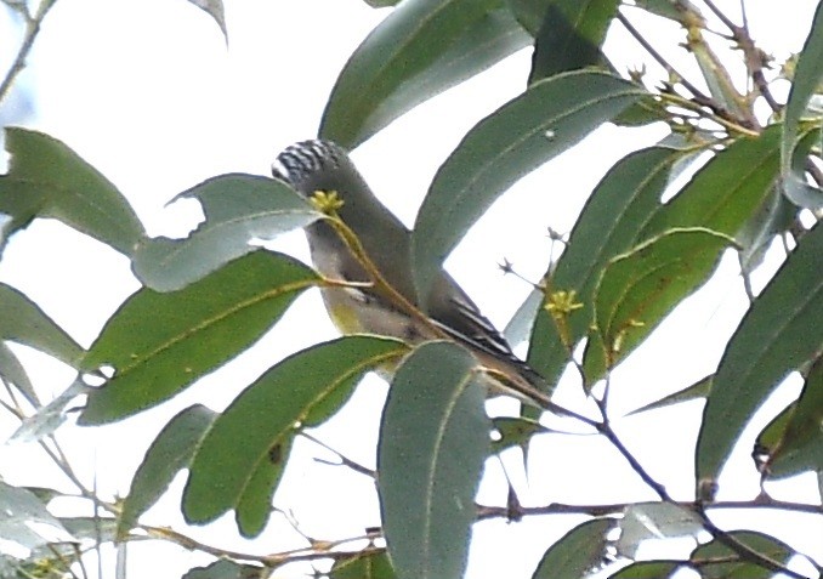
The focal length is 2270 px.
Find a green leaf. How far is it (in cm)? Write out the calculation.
Location: (600, 247)
Edges: (534, 368), (653, 147)
Size in the image = sqrt((653 - 534)^2 + (368 - 147)^2) = 251 px
True size: about 5.6 cm
Distance from the camera = focal length * true size / size in the image = 2270 * 5.6 / 251 = 50.6 cm
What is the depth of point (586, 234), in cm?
50.9
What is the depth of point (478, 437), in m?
0.46
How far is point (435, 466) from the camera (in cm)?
45.1
